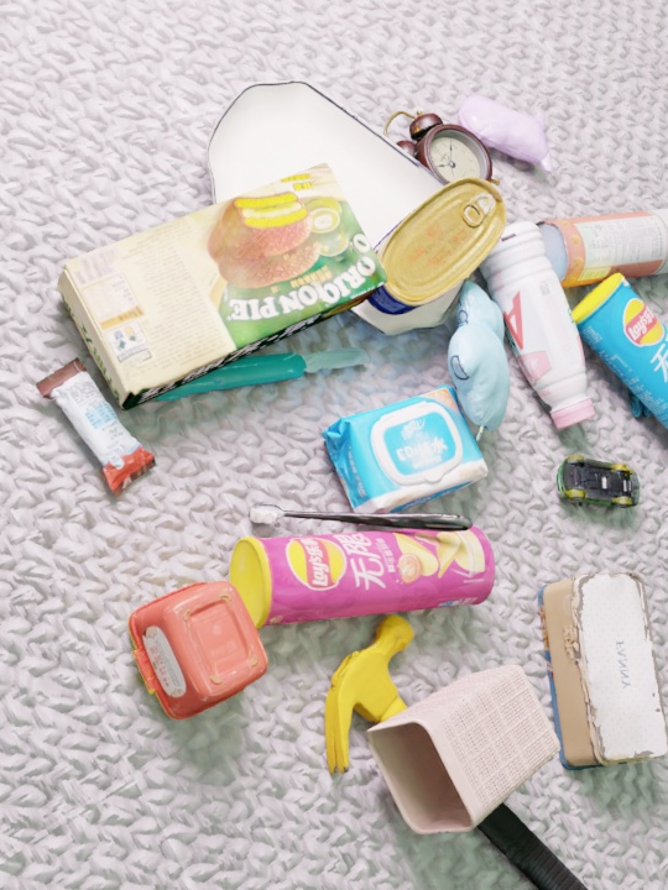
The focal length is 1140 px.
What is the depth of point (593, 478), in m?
1.067
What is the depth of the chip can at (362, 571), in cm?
91.8
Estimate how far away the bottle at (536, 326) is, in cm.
108.6
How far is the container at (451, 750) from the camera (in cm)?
87.6
